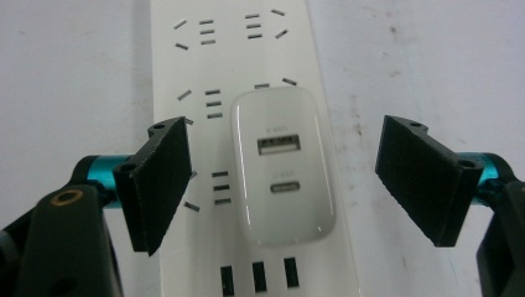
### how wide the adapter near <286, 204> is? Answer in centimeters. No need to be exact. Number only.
4

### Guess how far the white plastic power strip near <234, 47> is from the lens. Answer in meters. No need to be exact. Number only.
0.14

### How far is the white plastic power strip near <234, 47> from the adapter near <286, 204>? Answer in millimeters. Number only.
85

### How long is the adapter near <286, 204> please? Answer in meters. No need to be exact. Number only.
0.07

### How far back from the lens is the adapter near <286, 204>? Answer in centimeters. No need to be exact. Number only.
12

